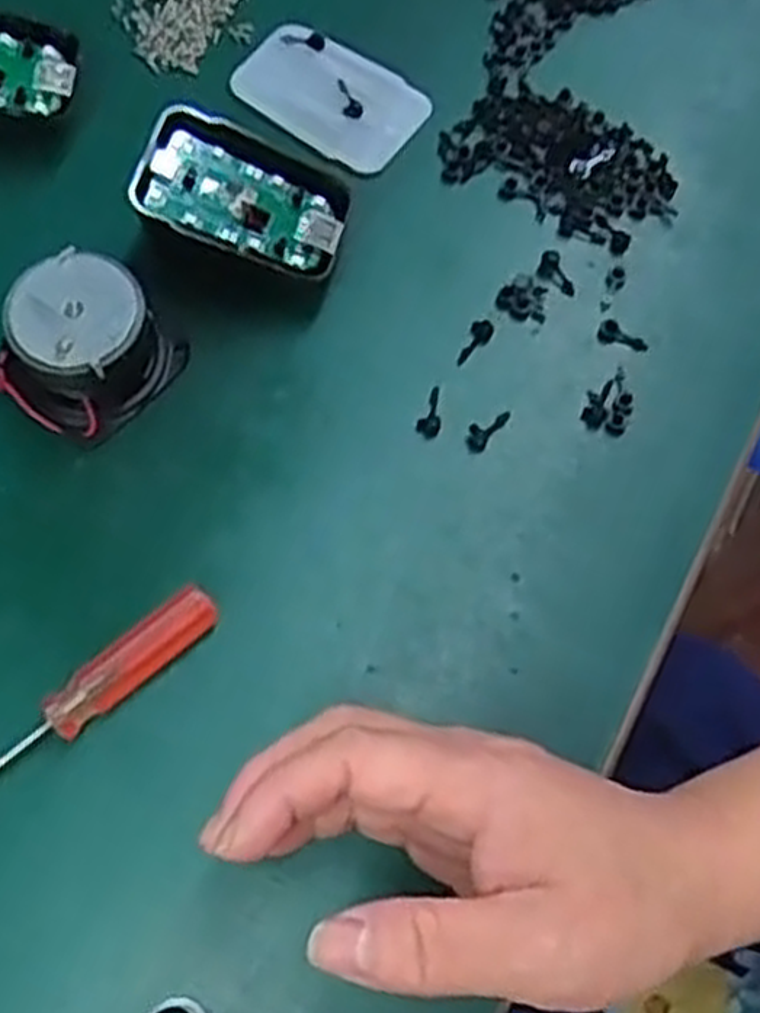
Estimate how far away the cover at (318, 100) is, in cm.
43.9
